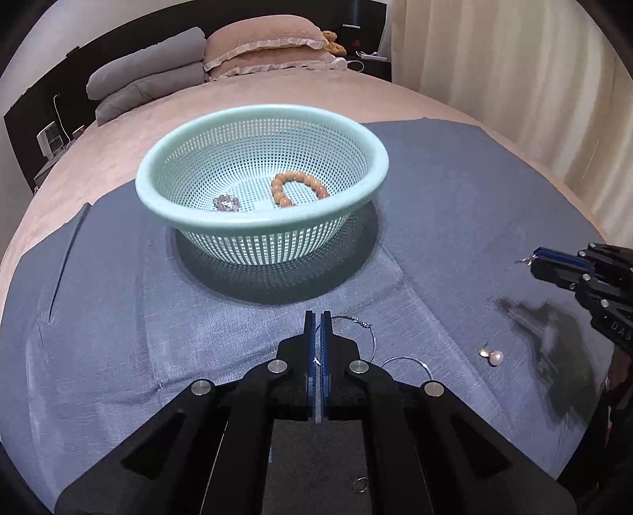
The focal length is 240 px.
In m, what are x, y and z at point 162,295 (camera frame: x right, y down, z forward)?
(-0.126, 0.031, 0.170)

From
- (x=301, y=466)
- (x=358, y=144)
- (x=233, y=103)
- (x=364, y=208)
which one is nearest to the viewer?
(x=301, y=466)

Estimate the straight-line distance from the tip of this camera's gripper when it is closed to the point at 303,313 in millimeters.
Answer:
40

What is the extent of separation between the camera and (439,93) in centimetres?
104.1

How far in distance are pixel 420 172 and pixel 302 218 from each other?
0.817ft

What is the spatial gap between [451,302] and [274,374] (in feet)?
0.53

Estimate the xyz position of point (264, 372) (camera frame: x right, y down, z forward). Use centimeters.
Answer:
(-1.7, 3.9, 7.6)

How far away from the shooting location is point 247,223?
117 millimetres

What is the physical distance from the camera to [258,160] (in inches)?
10.49

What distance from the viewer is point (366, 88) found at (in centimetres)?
63.3

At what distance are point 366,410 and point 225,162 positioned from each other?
0.884 ft

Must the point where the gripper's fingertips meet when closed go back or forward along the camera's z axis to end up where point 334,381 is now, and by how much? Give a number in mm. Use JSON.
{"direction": "back", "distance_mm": 57}

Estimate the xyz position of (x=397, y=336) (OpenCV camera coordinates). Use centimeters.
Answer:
(5.7, 5.5, 16.0)

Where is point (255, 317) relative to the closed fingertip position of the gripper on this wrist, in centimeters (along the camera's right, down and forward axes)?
(-4.2, 0.7, 3.5)

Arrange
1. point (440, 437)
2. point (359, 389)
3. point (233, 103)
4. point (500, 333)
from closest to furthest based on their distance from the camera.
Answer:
point (440, 437)
point (359, 389)
point (500, 333)
point (233, 103)

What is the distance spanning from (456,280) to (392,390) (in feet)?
0.53

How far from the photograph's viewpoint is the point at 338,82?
671 millimetres

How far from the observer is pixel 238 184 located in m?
0.26

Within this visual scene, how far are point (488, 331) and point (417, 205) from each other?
152 mm

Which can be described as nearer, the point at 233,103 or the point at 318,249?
the point at 318,249

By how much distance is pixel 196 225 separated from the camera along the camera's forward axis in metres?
0.12

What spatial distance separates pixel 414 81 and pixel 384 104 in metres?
1.06

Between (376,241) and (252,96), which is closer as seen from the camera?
(376,241)

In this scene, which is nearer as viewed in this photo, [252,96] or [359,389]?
[359,389]

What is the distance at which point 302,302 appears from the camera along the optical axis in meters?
0.17

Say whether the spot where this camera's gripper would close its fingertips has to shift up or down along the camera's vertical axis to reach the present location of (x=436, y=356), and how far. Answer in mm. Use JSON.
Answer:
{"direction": "down", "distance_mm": 36}

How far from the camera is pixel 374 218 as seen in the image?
0.768ft
